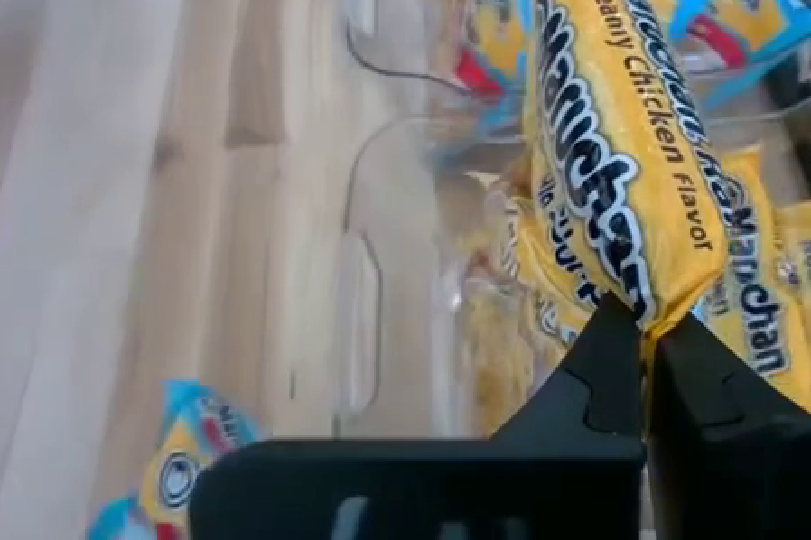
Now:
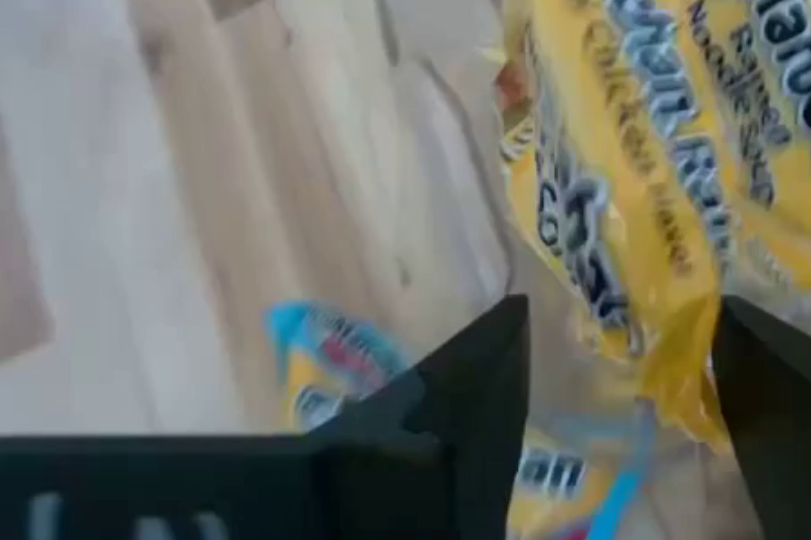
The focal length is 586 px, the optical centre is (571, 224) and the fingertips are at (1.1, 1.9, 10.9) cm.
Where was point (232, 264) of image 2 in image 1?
[147, 340]
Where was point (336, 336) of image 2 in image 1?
[216, 420]
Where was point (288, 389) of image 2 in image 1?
[161, 451]
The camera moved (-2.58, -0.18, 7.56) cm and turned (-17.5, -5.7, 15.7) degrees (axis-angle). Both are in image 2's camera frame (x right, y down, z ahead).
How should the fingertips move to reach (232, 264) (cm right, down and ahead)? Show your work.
Same point in image 1: (147, 340)
Lens distortion: small
Without the rotation = (147, 340) rotated by (17.5, 5.7, -15.7) degrees = (262, 252)
Parallax in x = 262 - 232 = 30 px
Pixels from centre = 262 - 571 = -309 px
Depth = (focal length * move right - pixels from centre * move ahead) / parallax = (586 * (-2.58) - (-309) * 7.56) / 30 = (-1511.88 - (-2336.04)) / 30 = 824.16 / 30 = 27.5 cm
Right of the camera ~ -16.1 cm
Down from the camera ~ 1.9 cm
Offset = (right, down, depth) - fingertips = (-16.1, 1.9, 27.5) - (1.1, 1.9, 10.9) = (-17.2, 0.0, 16.6) cm
Would closing now pinch that exact spot? no
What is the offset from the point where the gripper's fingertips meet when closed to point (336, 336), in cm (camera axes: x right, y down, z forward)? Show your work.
Same point in image 1: (216, 420)
Lens distortion: small
Without the rotation = (216, 420) rotated by (17.5, 5.7, -15.7) degrees = (347, 301)
Parallax in y = 301 - 336 = -35 px
Pixels from centre = 301 - 224 = 77 px
Depth = (focal length * move down - pixels from centre * move ahead) / parallax = (586 * (-0.18) - 77 * 7.56) / (-35) = (-105.48 - 582.12) / (-35) = -687.6 / (-35) = 19.6 cm
Right of the camera = (x - centre x) * depth / focal length = (336 - 571) * 19.6 / 586 = -7.9 cm
Down from the camera = (y - centre y) * depth / focal length = (336 - 224) * 19.6 / 586 = 3.7 cm
Offset = (right, down, depth) - fingertips = (-7.9, 3.7, 19.6) - (1.1, 1.9, 10.9) = (-9.0, 1.8, 8.7) cm
Would closing now pinch that exact spot? no
